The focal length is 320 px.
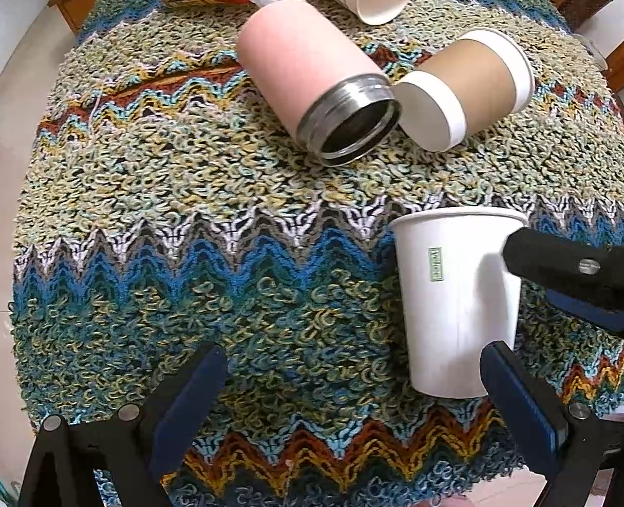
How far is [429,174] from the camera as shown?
0.188 m

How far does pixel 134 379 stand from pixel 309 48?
0.699 ft

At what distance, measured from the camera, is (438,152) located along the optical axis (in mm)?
191

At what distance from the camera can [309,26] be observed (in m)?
0.143

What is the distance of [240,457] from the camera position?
155 millimetres

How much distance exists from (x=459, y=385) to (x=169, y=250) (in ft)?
0.567

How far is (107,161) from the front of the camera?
187mm

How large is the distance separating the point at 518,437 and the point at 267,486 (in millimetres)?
149

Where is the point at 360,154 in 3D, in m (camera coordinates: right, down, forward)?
(0.028, -0.060, 0.183)

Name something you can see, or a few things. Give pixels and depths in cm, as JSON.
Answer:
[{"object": "pink steel tumbler", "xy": [314, 82], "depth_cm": 13.6}, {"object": "brown-sleeved paper cup", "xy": [473, 87], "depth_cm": 14.3}, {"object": "knitted cloth", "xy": [195, 231], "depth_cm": 18.1}, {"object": "white paper cup", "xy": [457, 298], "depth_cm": 12.1}]

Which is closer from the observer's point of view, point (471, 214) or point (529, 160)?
point (471, 214)

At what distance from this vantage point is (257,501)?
0.148 m

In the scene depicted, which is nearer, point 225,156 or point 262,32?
point 262,32

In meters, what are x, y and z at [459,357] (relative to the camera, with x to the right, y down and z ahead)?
(0.063, 0.045, 0.120)

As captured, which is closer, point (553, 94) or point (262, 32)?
point (262, 32)

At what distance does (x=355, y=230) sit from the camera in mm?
181

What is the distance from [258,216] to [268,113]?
0.241 feet

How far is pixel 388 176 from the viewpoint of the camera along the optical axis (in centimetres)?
18.7
